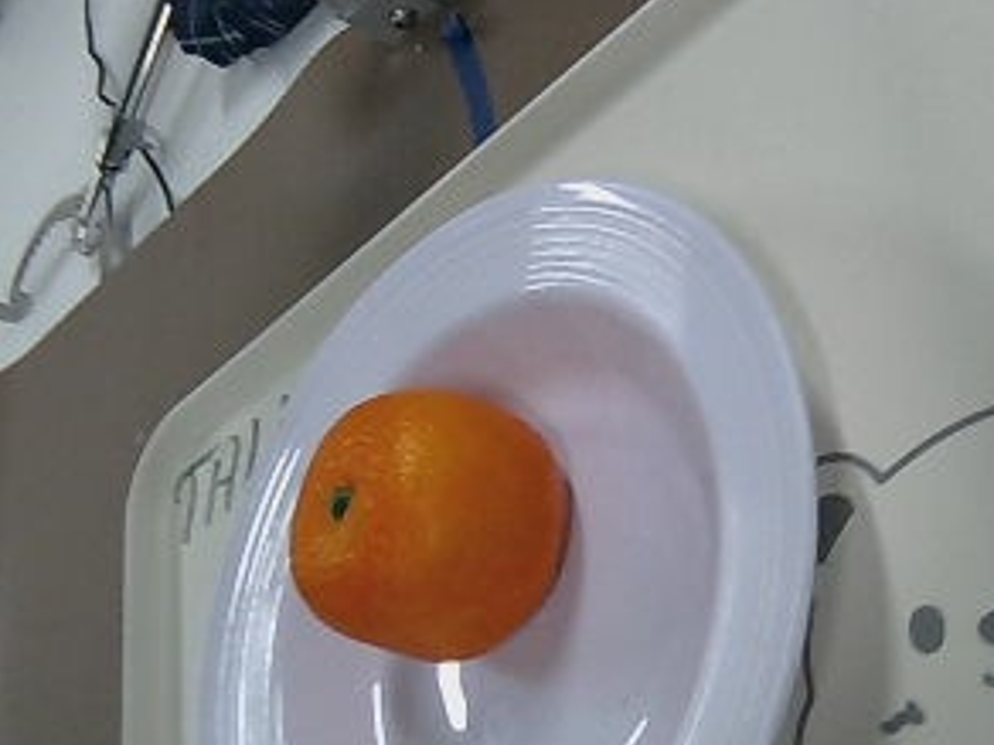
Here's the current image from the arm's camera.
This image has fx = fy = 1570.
I'm about to grab the orange. How wide is it? I need it in centimeters. Digits only.
6.8
what depth is the orange at
I need it in centimeters. Digits only.
38.5
